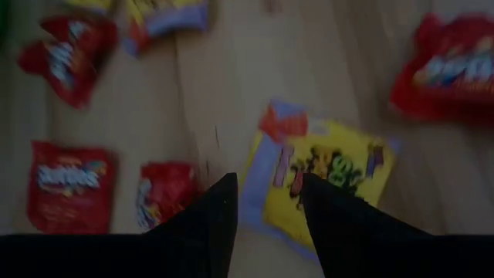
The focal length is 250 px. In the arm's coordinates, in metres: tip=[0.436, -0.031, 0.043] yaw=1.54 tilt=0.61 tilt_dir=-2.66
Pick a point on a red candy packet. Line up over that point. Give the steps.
Red candy packet: pixel (72, 172)
Spot straight below the gripper: (289, 182)
Error right in the image ≈ -0.167 m
Error up in the image ≈ 0.007 m
Image right, in the arm's axes = (cos(yaw), sin(yaw)) = (cos(1.54), sin(1.54)) = (0.031, 1.000)
Image up, in the arm's axes = (-sin(yaw), cos(yaw)) = (-1.000, 0.031)
Move = error right · image right + error up · image up = -0.167 · (0.031, 1.000) + 0.007 · (-1.000, 0.031) = (-0.012, -0.167) m
New position = tip + move = (0.436, -0.031) + (-0.012, -0.167) = (0.424, -0.198) m
Length of the move = √((-0.012)² + (-0.167)²) = 0.167 m
Already lined up (within 0.02 m)? 0.167 ≥ 0.02, so no
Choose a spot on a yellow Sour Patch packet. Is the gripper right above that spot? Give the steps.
Yellow Sour Patch packet: pixel (349, 157)
Spot straight below the gripper: (289, 182)
Error right in the image ≈ 0.033 m
Error up in the image ≈ 0.014 m
Image right, in the arm's axes = (cos(yaw), sin(yaw)) = (cos(1.54), sin(1.54)) = (0.031, 1.000)
Image up, in the arm's axes = (-sin(yaw), cos(yaw)) = (-1.000, 0.031)
Move = error right · image right + error up · image up = 0.033 · (0.031, 1.000) + 0.014 · (-1.000, 0.031) = (-0.013, 0.033) m
New position = tip + move = (0.436, -0.031) + (-0.013, 0.033) = (0.423, 0.002) m
Length of the move = √((-0.013)² + 0.033²) = 0.035 m
Lined up (within 0.02 m)? 0.035 ≥ 0.02, so no
